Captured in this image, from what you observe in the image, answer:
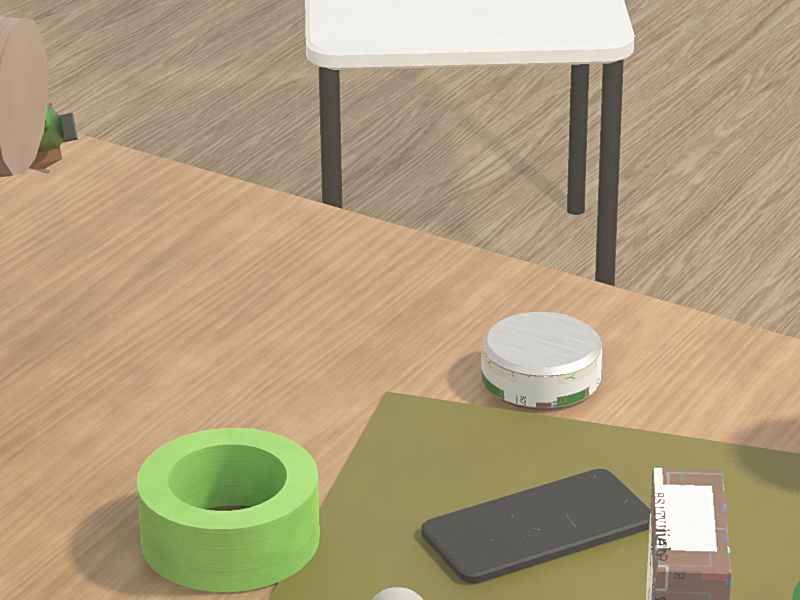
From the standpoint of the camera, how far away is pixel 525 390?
1.726 metres

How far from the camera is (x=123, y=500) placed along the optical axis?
1645mm

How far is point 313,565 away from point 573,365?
26.0 centimetres

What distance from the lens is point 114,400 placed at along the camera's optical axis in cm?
175.3

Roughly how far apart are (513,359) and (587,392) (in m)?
0.059

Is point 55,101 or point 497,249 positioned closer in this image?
point 497,249

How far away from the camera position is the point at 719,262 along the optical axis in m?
3.711

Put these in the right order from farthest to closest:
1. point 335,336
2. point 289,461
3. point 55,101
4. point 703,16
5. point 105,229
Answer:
point 703,16 → point 55,101 → point 105,229 → point 335,336 → point 289,461

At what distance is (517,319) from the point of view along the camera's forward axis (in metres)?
1.777

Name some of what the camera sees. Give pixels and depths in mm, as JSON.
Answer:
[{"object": "can", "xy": [541, 360], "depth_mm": 1728}]

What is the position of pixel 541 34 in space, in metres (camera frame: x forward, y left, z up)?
(3.313, -0.189, 0.355)

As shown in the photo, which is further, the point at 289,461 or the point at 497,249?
the point at 497,249

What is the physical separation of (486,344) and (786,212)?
2.172 m

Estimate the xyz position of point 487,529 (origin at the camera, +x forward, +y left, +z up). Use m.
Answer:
(1.595, -0.056, -0.148)

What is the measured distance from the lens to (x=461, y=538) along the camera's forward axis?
1587 millimetres

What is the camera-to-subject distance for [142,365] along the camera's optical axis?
1.794 metres

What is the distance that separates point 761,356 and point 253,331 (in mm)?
373

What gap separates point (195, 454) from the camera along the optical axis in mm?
1607
